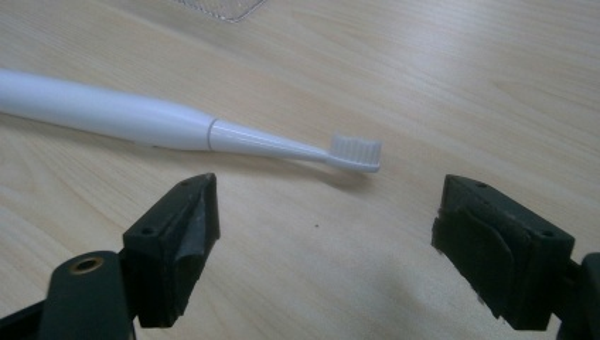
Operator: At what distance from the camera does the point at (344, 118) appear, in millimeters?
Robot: 172 mm
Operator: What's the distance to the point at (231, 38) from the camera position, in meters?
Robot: 0.215 m
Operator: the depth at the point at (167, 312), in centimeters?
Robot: 6.7 cm
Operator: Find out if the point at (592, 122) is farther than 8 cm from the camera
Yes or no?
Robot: Yes
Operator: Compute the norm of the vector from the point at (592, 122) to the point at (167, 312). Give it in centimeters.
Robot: 21.2 cm
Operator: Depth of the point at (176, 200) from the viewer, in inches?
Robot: 3.0 in
